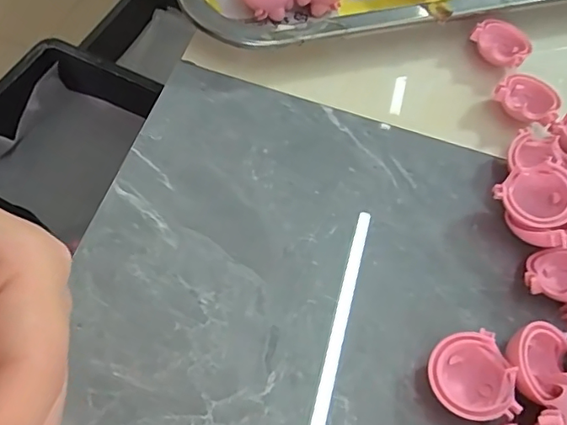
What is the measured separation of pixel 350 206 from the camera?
235 millimetres

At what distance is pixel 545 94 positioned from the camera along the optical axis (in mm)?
269

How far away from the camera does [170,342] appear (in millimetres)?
195

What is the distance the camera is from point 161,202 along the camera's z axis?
0.728 ft

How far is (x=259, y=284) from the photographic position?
210mm

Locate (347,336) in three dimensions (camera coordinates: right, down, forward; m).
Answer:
(0.025, 0.048, 0.208)

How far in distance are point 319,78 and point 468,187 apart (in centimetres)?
9.2

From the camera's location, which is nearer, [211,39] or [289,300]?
[289,300]

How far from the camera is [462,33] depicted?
289 millimetres

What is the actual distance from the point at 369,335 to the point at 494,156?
4.60 inches

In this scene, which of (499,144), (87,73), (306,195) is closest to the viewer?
(306,195)

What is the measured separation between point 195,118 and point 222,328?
0.102 meters

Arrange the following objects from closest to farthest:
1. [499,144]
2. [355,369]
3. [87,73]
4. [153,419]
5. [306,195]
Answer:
1. [153,419]
2. [355,369]
3. [306,195]
4. [499,144]
5. [87,73]

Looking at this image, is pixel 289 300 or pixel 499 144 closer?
pixel 289 300

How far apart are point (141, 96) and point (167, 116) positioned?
736mm

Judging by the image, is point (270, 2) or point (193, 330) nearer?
point (193, 330)

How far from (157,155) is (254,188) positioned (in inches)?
1.80

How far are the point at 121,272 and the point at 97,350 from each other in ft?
0.101

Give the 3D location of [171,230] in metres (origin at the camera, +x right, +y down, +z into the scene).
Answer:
(-0.046, 0.007, 0.217)

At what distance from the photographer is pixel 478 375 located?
199 mm

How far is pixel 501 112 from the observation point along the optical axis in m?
0.274

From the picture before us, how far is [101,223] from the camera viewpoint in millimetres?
212

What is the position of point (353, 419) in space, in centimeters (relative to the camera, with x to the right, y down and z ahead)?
(2.5, 7.4, 19.2)
